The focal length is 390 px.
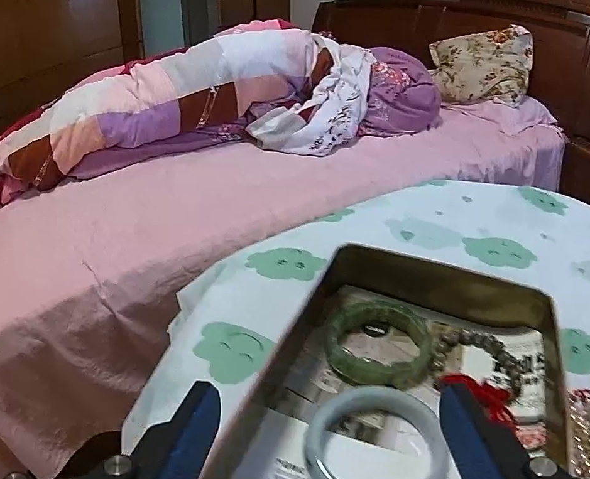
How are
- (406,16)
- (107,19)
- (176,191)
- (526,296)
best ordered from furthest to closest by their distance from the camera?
(107,19), (406,16), (176,191), (526,296)

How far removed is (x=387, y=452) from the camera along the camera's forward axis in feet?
0.56

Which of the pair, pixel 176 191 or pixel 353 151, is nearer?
pixel 176 191

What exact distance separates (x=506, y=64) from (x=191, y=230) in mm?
1330

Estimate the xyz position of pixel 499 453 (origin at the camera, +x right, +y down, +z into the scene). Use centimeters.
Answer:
(4.6, 4.8, 6.9)

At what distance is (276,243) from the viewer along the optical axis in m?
0.34

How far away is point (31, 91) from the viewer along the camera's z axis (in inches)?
86.80

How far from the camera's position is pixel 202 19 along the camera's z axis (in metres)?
2.93

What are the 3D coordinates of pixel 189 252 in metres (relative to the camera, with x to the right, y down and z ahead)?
(-0.175, 0.018, 0.625)

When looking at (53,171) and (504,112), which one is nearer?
(53,171)

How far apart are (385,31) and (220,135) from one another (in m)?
1.45

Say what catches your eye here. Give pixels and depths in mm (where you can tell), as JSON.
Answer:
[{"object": "green bangle", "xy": [378, 348]}, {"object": "red tassel", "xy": [482, 395]}, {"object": "bead bracelet", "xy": [488, 344]}, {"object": "pink bed", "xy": [199, 231], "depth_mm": 665}, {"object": "open metal tin", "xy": [450, 272], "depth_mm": 236}, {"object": "pale blue-white bangle", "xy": [318, 451]}]

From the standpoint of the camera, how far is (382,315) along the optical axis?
247 mm

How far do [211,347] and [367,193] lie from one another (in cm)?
60.7

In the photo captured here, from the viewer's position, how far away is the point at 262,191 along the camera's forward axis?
0.78 meters

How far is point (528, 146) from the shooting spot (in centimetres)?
105.1

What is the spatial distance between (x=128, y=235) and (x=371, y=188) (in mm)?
490

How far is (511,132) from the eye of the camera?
3.717ft
